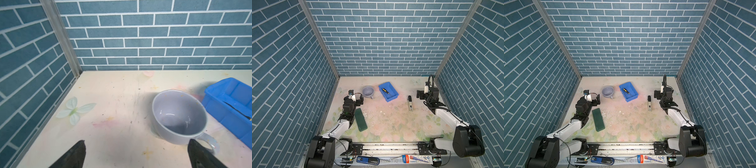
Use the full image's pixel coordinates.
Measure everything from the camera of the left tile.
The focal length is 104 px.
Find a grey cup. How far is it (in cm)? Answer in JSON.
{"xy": [167, 132], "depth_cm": 19.8}
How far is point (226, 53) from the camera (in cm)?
47.6
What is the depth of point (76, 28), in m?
0.432
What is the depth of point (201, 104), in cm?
23.2
